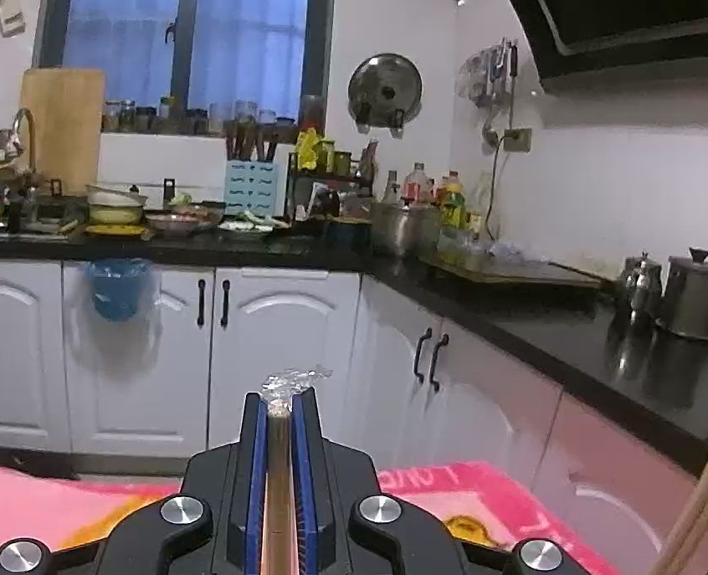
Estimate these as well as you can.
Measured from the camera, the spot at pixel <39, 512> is 17.8in away.
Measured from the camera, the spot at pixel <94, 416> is 51.5in away.
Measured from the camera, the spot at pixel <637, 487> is 21.7in away.
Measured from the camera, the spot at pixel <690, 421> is 19.7in away.
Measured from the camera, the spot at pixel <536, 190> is 62.0in away.
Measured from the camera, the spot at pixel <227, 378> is 55.3in away.
